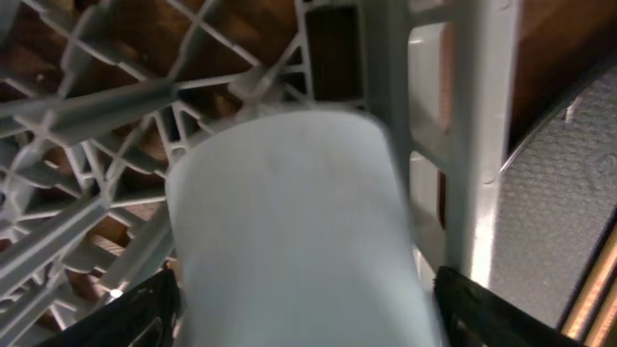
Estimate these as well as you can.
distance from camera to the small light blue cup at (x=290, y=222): 0.070 m
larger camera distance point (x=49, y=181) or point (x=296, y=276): point (x=49, y=181)
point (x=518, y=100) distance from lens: 0.171 m
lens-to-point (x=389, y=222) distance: 0.080 m
